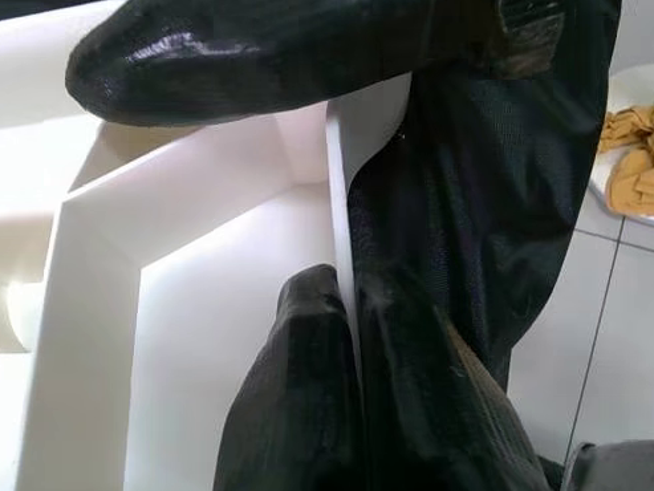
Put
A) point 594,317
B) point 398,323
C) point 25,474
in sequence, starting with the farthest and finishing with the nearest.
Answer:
point 594,317 → point 25,474 → point 398,323

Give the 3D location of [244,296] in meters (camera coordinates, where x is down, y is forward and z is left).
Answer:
(0.014, 0.150, 0.023)

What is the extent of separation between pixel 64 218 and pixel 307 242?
64 millimetres

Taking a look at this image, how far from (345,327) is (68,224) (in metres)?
0.089

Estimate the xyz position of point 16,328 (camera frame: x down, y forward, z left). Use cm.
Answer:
(2.6, 16.3, 9.6)

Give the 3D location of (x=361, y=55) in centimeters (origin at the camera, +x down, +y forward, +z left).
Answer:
(-2.8, 8.0, -0.5)

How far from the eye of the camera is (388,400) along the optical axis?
0.064 metres

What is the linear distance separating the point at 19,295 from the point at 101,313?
47mm

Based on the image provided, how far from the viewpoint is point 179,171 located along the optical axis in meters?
0.137

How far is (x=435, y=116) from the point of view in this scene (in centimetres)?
14.7

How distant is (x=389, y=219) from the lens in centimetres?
14.1

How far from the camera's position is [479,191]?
0.468 feet

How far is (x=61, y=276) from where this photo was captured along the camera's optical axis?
0.127 m

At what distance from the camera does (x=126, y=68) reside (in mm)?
81

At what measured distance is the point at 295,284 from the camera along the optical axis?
8.7 centimetres

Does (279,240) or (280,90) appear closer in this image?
(280,90)

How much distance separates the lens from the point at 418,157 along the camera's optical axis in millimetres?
146

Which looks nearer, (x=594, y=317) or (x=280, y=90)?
(x=280, y=90)

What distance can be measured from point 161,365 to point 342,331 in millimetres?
88

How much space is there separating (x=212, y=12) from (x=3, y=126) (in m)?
0.146

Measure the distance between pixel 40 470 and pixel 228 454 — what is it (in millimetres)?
67

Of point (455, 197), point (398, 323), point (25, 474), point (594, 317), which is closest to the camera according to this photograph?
point (398, 323)

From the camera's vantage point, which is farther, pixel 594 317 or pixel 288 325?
pixel 594 317
